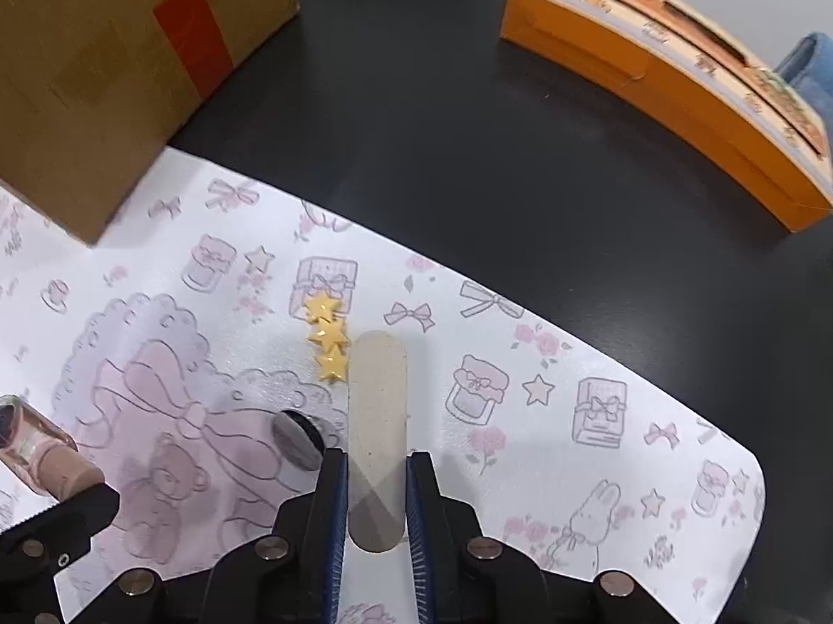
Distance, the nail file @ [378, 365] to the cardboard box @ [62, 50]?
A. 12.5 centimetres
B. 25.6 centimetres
B.
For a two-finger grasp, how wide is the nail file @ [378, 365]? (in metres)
0.017 metres
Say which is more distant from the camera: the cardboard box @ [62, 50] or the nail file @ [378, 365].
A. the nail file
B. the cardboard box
B.
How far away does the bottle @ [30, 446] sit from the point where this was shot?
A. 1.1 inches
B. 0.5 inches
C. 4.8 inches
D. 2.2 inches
C.
